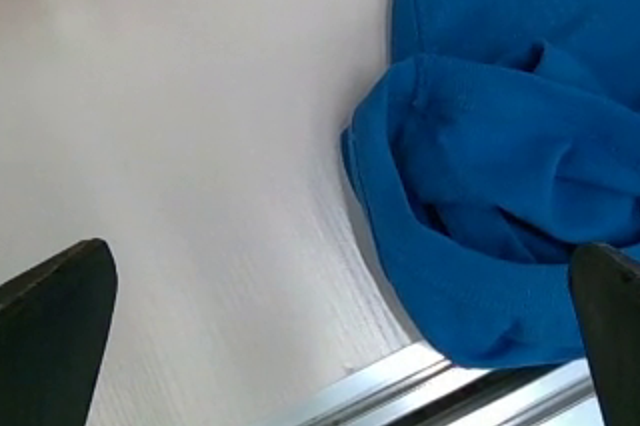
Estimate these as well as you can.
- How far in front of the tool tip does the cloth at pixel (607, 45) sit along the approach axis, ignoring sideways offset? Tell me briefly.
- 0.213 m ahead.
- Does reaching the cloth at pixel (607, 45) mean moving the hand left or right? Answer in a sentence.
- That's right.
